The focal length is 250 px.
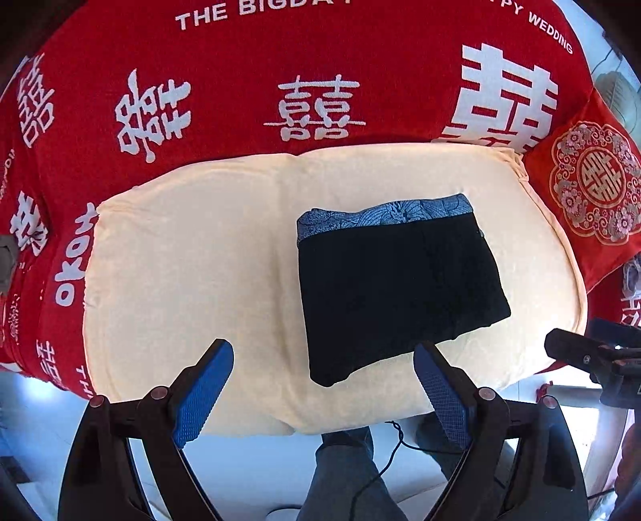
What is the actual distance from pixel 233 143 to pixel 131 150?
24.2 cm

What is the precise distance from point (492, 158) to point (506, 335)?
42.9 centimetres

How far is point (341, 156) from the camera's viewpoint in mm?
461

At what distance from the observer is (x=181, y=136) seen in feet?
1.269

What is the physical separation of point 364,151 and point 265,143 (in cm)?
20.8

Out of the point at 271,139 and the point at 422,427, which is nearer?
the point at 271,139

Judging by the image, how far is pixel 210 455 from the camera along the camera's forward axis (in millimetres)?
665

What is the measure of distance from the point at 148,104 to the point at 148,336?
44.2cm

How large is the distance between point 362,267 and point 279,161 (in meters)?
0.315

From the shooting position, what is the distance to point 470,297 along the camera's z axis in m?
0.275

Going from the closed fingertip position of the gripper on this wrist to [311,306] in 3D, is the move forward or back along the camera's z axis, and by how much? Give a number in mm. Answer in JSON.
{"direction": "forward", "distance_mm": 160}

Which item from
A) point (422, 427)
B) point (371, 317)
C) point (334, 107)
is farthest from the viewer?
point (422, 427)

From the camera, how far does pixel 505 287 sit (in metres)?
0.344

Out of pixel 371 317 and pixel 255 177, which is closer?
pixel 371 317

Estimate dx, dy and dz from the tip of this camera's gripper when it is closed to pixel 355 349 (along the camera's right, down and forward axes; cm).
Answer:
(4.2, 5.7, 14.3)

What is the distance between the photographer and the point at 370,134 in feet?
1.440

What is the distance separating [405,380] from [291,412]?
0.592 feet

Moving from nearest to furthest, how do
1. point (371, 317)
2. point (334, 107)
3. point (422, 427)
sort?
point (371, 317) < point (334, 107) < point (422, 427)

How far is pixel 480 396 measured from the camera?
0.212ft

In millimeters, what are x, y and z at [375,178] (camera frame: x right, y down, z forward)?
(108, -177, 440)

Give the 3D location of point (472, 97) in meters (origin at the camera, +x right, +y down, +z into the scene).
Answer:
(0.325, -0.366, 0.344)

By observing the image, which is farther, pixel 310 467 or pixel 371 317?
pixel 310 467

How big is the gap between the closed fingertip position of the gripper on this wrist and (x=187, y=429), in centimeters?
8.4

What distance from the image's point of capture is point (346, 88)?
13.97 inches

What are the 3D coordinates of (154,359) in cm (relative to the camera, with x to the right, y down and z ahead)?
(-28.4, 15.2, 33.3)

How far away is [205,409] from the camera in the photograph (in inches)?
3.19

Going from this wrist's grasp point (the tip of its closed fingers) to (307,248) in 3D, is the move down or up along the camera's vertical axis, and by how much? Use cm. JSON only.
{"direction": "up", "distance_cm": 6.3}
